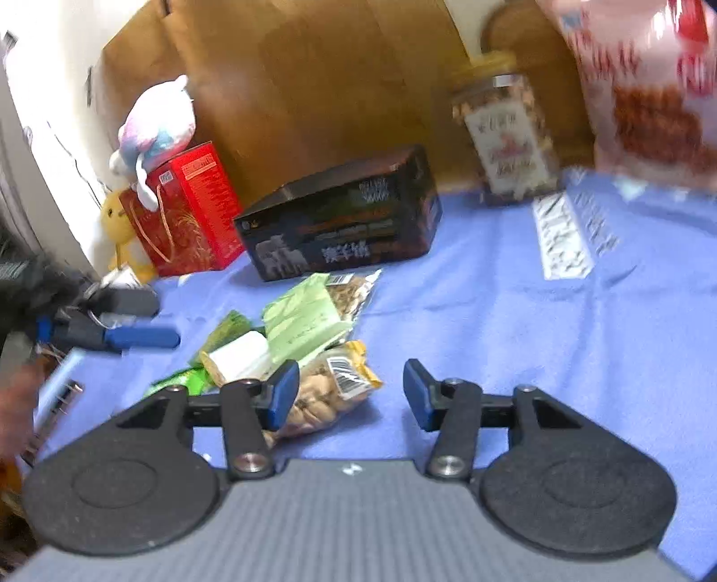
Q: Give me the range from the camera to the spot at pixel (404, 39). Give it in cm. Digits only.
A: 31.8
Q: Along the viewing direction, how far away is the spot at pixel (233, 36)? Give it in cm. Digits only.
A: 37.1
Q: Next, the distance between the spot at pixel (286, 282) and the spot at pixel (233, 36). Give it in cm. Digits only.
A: 38.5
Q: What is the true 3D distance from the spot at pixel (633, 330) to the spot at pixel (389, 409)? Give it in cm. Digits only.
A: 14.1
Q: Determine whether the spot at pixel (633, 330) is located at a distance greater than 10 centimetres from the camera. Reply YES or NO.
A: YES
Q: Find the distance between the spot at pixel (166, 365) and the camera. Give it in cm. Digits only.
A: 30.3
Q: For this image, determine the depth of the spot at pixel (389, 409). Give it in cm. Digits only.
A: 16.6
